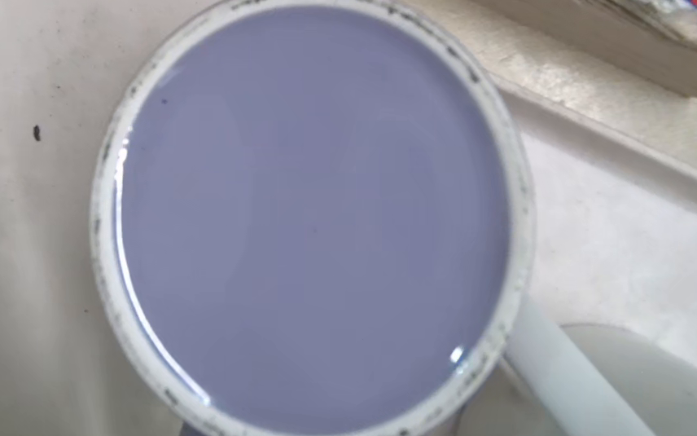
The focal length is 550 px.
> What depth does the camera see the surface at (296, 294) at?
approximately 94 mm
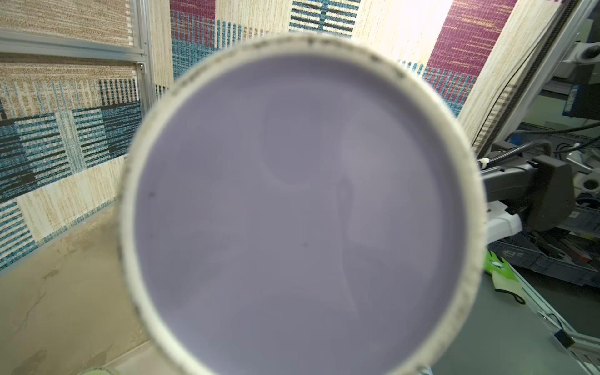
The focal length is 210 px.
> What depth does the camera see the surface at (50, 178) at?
approximately 478 mm
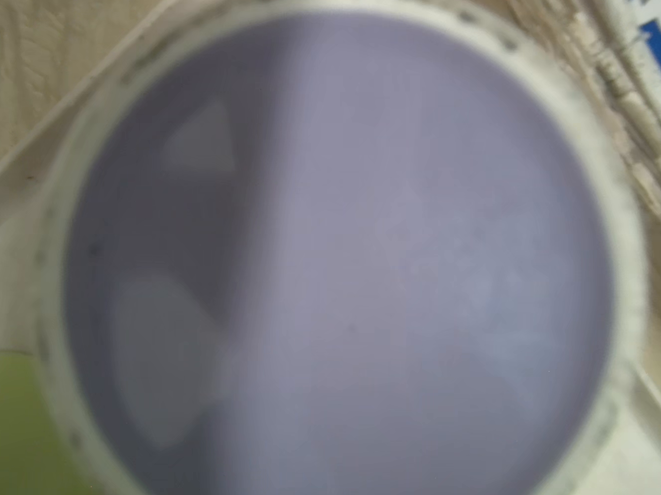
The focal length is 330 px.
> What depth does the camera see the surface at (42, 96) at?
approximately 120 mm
